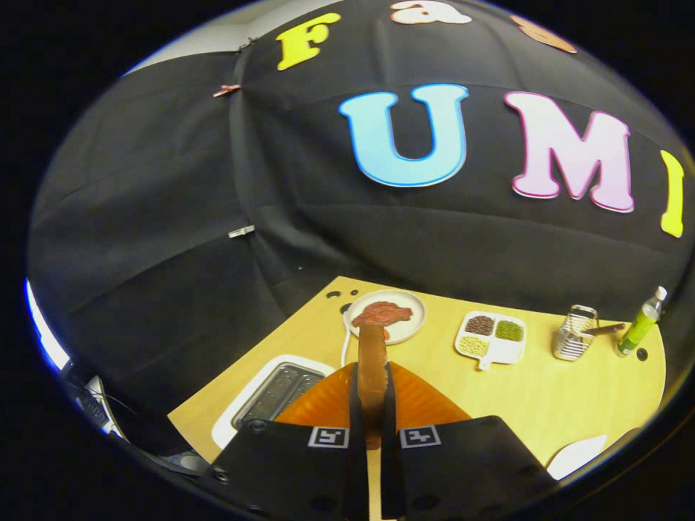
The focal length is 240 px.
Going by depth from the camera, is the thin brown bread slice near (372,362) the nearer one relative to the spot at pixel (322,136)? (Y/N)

Y

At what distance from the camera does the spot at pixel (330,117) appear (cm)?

61.0

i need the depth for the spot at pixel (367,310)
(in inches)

25.0

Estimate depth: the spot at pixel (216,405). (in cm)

37.6

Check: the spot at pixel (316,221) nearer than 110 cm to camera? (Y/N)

Y

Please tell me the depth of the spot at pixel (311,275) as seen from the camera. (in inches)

39.6

